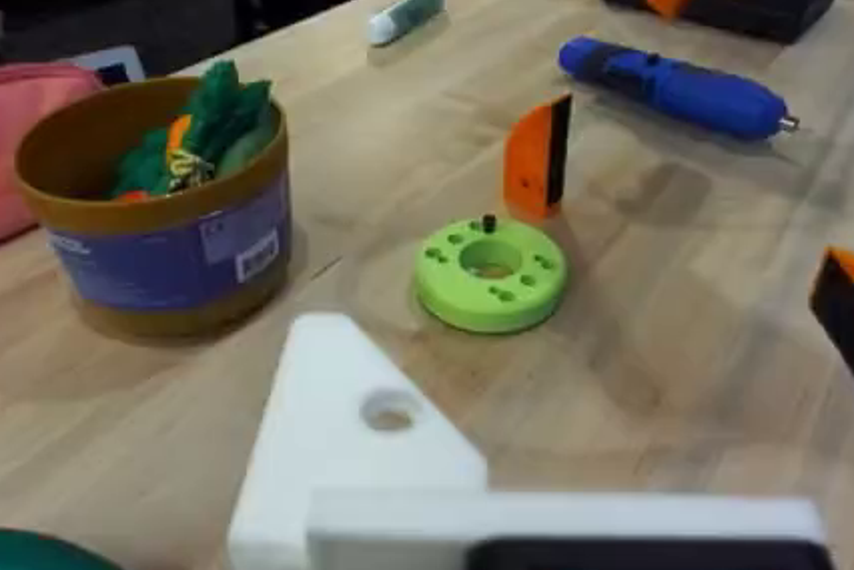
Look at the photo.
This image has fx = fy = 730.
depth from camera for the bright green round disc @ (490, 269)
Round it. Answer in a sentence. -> The bright green round disc @ (490, 269) sits 18 inches from the camera.
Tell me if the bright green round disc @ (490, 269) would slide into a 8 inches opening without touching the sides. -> Yes.
